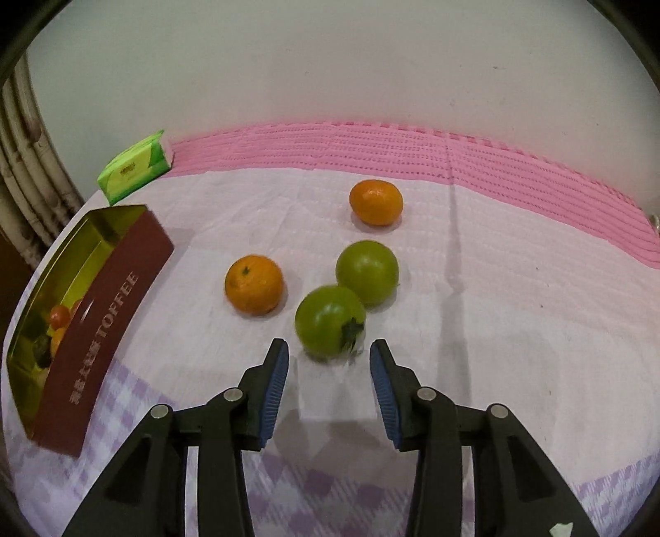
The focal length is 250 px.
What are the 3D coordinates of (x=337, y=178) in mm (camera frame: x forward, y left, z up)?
(236, -8, 100)

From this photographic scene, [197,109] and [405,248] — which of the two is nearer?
[405,248]

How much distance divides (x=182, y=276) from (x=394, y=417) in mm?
184

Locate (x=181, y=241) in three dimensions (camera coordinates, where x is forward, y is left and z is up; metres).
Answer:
(0.208, 0.138, 0.037)

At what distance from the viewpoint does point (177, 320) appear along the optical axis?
0.156 m

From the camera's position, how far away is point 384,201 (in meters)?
0.170

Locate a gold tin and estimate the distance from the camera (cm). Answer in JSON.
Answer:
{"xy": [123, 264], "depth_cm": 15.0}

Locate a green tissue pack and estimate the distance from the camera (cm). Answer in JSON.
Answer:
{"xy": [133, 171], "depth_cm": 29.0}

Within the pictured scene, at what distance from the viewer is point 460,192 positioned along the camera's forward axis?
8.17 inches

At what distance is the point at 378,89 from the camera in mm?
274

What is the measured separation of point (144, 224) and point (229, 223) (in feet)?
0.258

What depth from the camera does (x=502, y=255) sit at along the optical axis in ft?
0.526

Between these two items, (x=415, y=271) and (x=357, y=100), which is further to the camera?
(x=357, y=100)

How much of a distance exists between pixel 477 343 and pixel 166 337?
20.0 centimetres

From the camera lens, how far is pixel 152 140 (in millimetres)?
283

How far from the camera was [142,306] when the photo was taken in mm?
167

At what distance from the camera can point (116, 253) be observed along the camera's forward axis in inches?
5.59

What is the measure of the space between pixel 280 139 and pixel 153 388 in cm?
33.3

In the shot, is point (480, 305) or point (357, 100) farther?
point (357, 100)
